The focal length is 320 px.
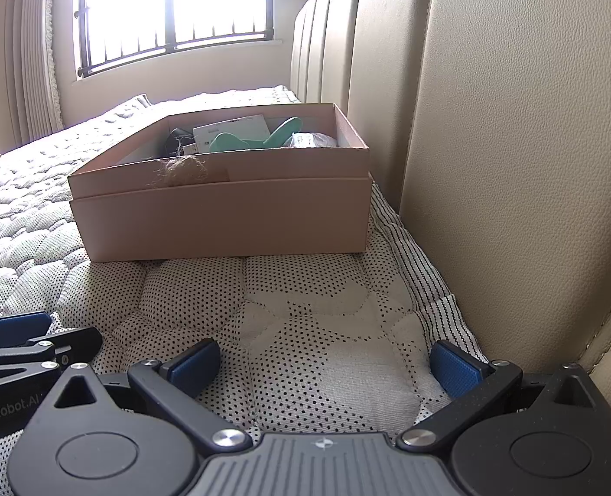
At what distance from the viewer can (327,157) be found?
170 millimetres

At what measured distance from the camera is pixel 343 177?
0.579 feet

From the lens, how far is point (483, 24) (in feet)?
0.368

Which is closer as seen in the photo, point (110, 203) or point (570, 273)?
point (570, 273)

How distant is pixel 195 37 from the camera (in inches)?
66.56

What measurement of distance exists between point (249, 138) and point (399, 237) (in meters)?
0.193

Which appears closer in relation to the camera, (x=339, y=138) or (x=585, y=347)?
(x=585, y=347)

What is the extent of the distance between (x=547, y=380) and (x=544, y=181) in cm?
7.2

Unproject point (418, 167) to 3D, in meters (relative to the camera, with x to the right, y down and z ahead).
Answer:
(0.076, -0.055, 0.206)

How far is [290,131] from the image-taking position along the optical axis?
27.7 cm

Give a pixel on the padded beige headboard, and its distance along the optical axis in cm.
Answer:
(536, 148), 9.7 cm

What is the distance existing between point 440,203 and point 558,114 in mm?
102

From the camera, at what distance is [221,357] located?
13.8 centimetres

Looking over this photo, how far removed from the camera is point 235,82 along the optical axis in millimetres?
1858

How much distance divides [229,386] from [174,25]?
7.446ft

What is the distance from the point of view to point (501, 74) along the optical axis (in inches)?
4.28

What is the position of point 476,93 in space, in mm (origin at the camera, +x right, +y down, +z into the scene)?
(83, -79, 131)

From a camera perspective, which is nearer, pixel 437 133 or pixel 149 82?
pixel 437 133
